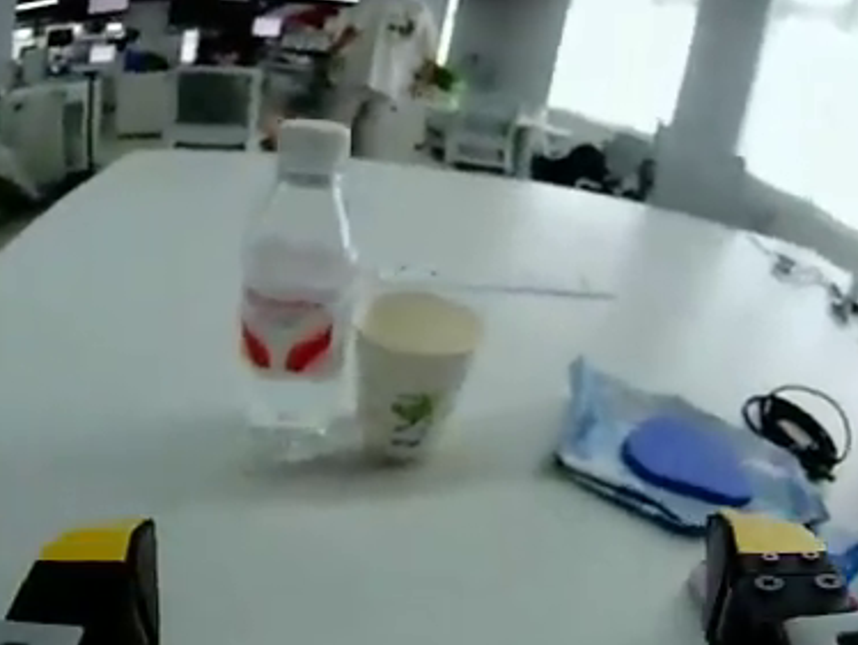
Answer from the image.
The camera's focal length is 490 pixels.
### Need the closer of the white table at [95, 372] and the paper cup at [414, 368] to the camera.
The paper cup.

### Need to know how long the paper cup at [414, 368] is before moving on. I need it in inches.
Approx. 4 inches.

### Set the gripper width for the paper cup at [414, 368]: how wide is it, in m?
Approx. 0.06 metres.

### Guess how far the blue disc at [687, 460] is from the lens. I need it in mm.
Approx. 293 millimetres.

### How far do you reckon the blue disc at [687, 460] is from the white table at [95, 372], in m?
Approx. 0.42 metres.

